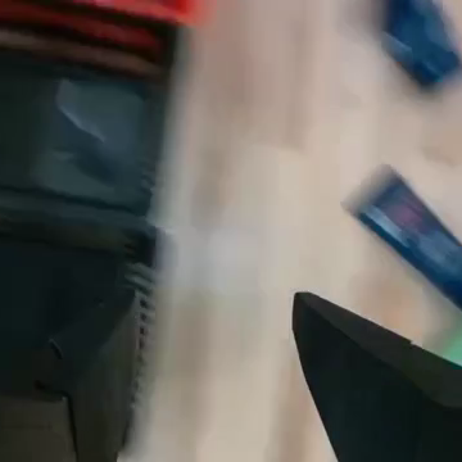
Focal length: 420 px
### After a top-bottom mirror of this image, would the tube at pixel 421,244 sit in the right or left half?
right

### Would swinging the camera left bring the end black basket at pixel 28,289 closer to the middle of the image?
yes

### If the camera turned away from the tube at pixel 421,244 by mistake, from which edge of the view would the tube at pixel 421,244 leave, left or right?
right

